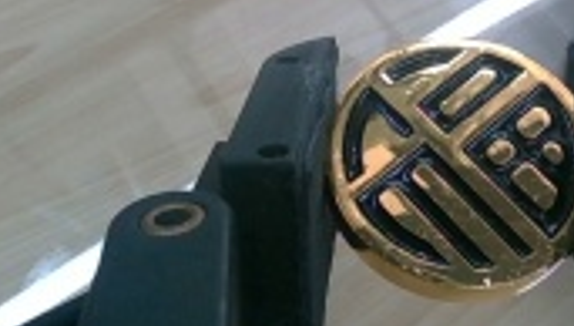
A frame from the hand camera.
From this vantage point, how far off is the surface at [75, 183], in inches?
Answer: 9.6in
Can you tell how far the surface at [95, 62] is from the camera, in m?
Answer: 0.267m
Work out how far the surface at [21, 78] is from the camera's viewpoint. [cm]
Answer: 26.5cm
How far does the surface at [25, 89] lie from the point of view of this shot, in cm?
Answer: 26.3cm
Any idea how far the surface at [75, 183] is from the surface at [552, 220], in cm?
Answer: 18.3cm
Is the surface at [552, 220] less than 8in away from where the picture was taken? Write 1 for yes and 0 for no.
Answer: 1
